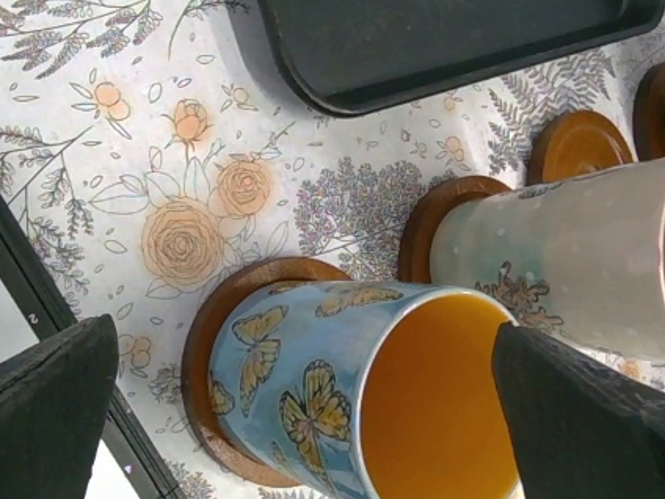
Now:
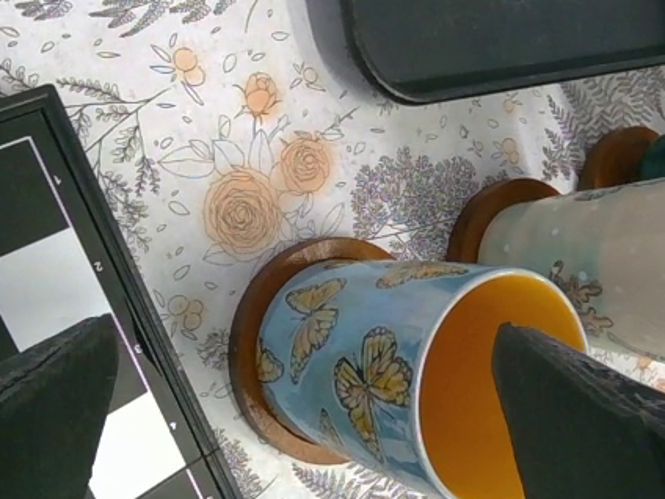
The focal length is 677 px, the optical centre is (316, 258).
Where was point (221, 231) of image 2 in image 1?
[162, 264]
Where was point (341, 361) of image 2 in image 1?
[284, 395]
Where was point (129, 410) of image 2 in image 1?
hidden
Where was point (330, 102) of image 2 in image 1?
[263, 121]
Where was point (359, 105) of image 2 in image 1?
[295, 121]
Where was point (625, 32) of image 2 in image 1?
[562, 16]
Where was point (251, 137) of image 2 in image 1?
[185, 165]
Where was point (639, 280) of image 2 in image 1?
[583, 278]
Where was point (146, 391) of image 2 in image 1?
hidden
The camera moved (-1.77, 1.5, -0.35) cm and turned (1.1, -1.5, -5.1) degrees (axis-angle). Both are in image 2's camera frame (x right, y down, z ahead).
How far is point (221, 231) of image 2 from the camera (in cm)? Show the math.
Match in image 1: (162, 264)
Lens distortion: small
Without the rotation = (162, 264) rotated by (-1.1, 1.5, 5.1) degrees = (180, 264)
Shift in x = 180 - 221 = -41 px
Pixels from centre = 180 - 316 = -136 px
Depth = (focal length × move right - pixels from centre × move ahead) / shift = (677 × (-1.77) - (-136) × (-0.35)) / (-41) = (-1198.29 - 47.6) / (-41) = -1245.89 / (-41) = 30.4 cm
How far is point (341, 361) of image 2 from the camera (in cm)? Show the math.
Match in image 1: (284, 395)
Lens distortion: small
Without the rotation = (284, 395) rotated by (-1.1, 1.5, 5.1) degrees = (289, 406)
Shift in x = 289 - 341 = -52 px
Pixels from centre = 289 - 316 = -27 px
Depth = (focal length × move right - pixels from centre × move ahead) / shift = (677 × (-1.77) - (-27) × (-0.35)) / (-52) = (-1198.29 - 9.45) / (-52) = -1207.74 / (-52) = 23.2 cm
